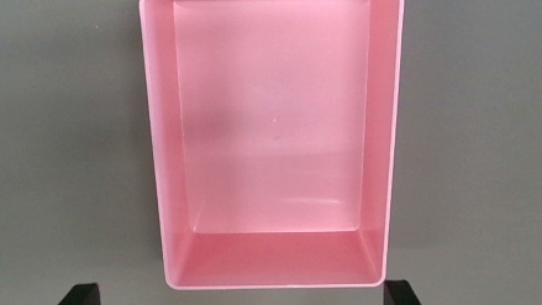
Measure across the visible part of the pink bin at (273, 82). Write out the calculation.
Real size ≈ 24.5 cm
Edges: (151, 139), (393, 136)
Apparent size = sqrt((393 - 151)^2 + (139 - 136)^2) = 242 px
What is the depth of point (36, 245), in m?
0.617
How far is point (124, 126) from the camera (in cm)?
56.9
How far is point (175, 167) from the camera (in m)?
0.553
